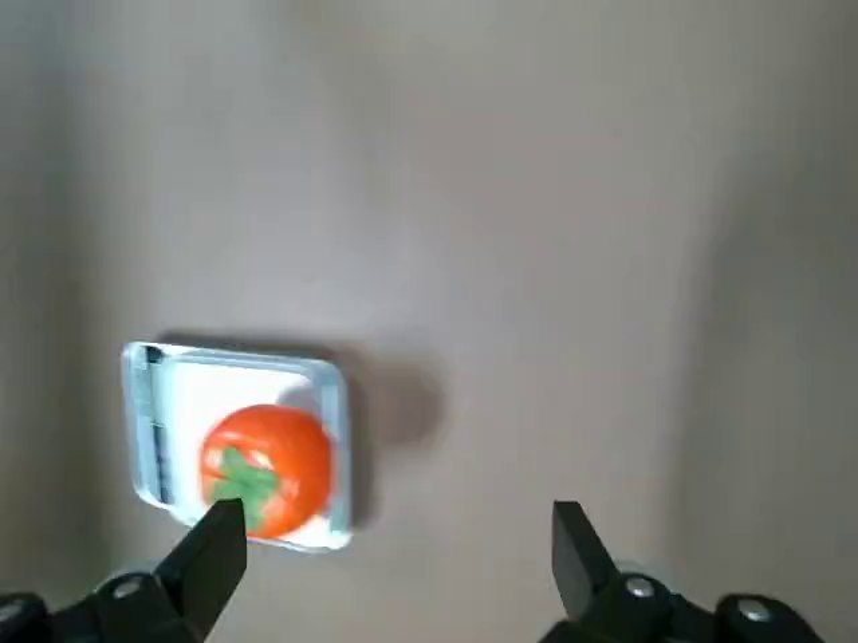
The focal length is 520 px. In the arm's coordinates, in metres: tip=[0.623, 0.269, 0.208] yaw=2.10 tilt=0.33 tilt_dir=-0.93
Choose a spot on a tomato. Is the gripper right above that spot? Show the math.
Tomato: pixel (266, 456)
Spot straight below the gripper: (516, 362)
Error right in the picture ≈ -0.126 m
Error up in the picture ≈ -0.042 m
Picture right, in the arm's axes = (cos(yaw), sin(yaw)) = (cos(2.10), sin(2.10)) = (-0.505, 0.863)
Picture up, in the arm's axes = (-sin(yaw), cos(yaw)) = (-0.863, -0.505)
Move = error right · picture right + error up · picture up = -0.126 · (-0.505, 0.863) + (-0.042) · (-0.863, -0.505) = (0.100, -0.088) m
New position = tip + move = (0.623, 0.269) + (0.100, -0.088) = (0.723, 0.181) m
Length of the move = √(0.100² + (-0.088)²) = 0.133 m
Lined up (within 0.02 m)? 0.133 ≥ 0.02, so no
